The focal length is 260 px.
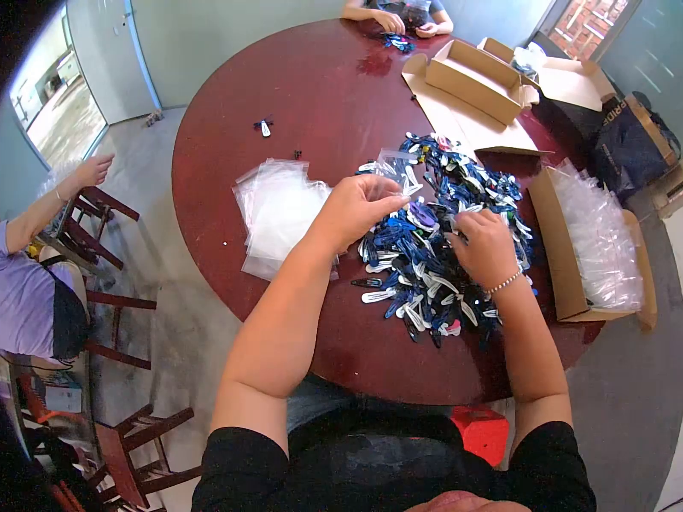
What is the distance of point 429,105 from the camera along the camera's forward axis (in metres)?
0.546

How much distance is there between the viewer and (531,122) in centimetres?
60.6

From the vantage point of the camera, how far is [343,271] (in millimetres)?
382

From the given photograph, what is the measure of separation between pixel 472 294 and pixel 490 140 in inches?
16.10

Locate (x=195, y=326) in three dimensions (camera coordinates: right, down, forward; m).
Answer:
(-0.713, 0.331, 1.097)

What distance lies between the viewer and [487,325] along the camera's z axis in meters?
0.359

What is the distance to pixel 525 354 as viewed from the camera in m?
0.268

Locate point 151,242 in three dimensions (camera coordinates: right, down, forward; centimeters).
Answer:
(-108.9, -7.3, 120.2)

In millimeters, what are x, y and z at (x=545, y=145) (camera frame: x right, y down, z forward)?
(611, -349, 571)

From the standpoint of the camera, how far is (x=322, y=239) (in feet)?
0.953

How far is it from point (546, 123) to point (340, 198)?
793 millimetres

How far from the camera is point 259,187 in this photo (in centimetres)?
41.5

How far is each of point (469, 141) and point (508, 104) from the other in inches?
7.16

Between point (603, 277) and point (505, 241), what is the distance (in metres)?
0.256

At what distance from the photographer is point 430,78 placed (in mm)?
559

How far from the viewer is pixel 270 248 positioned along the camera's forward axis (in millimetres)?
375
